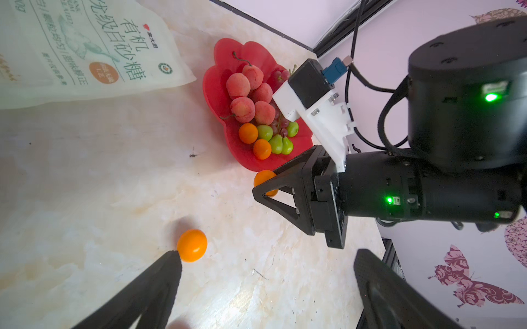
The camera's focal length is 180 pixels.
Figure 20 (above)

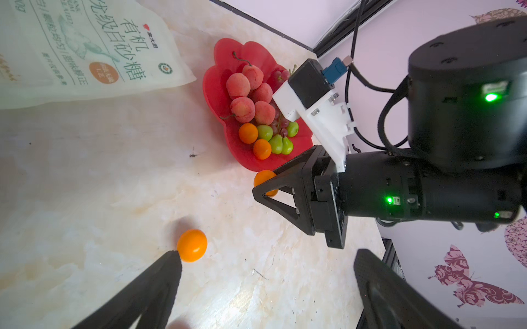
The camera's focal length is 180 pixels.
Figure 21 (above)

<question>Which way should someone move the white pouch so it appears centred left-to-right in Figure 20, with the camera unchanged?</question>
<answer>Right</answer>
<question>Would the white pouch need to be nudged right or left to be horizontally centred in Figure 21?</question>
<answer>Right</answer>
